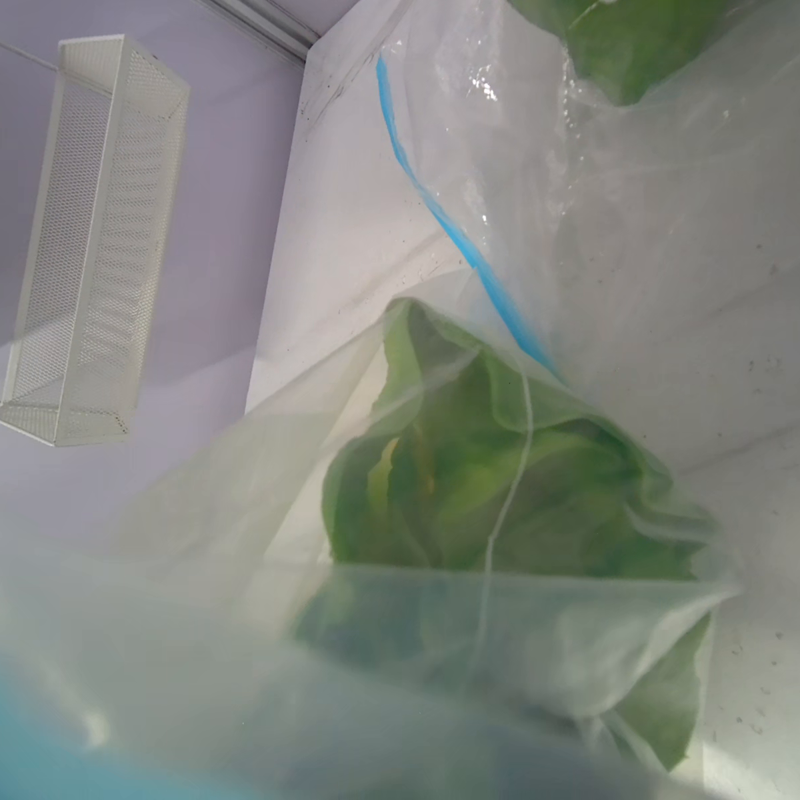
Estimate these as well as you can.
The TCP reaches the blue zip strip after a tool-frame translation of 4.8 centimeters right, 1.5 centimeters up and 19.9 centimeters forward.
